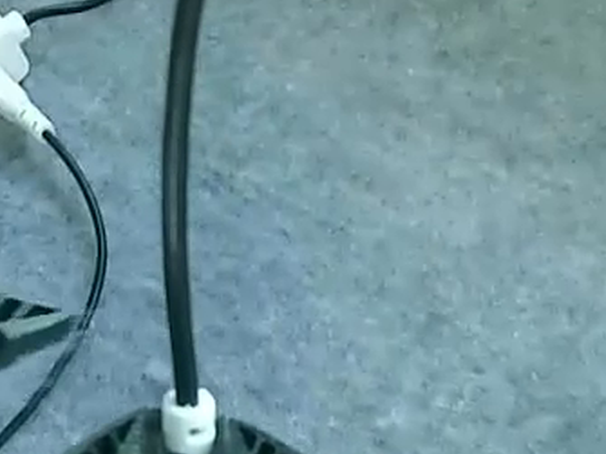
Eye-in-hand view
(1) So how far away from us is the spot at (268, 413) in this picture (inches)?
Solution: 9.5 in from the camera.
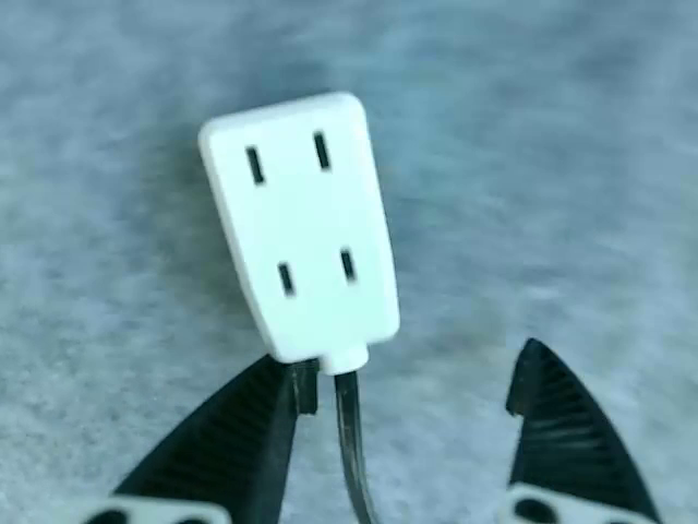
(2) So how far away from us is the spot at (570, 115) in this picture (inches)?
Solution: 4.1 in from the camera.
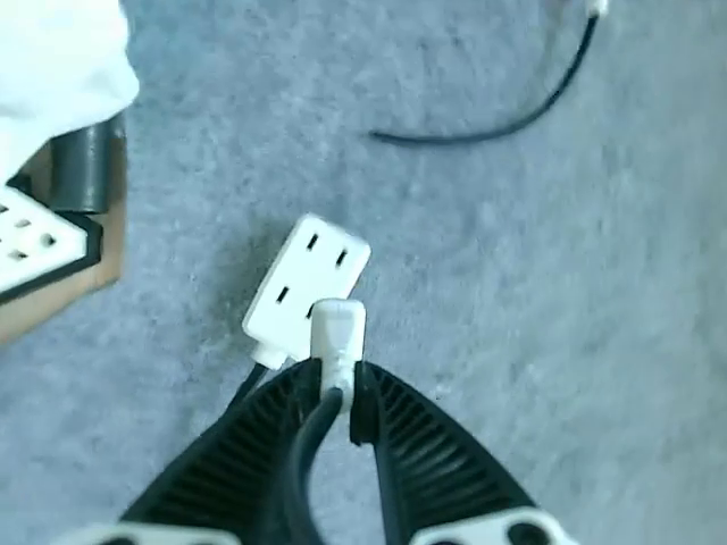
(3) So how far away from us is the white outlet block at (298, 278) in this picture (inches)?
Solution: 7.2 in from the camera.
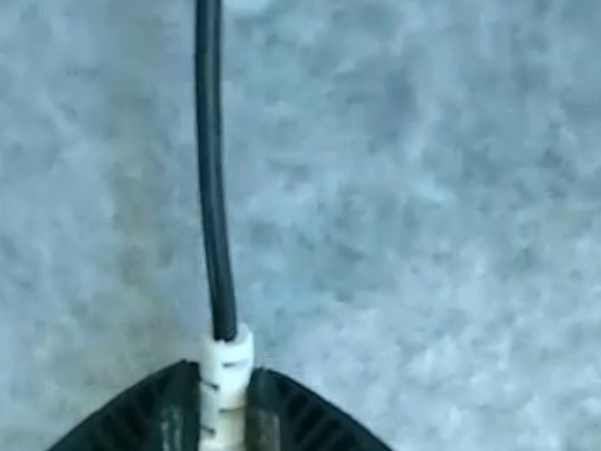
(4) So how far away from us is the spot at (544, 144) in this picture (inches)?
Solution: 4.4 in from the camera.
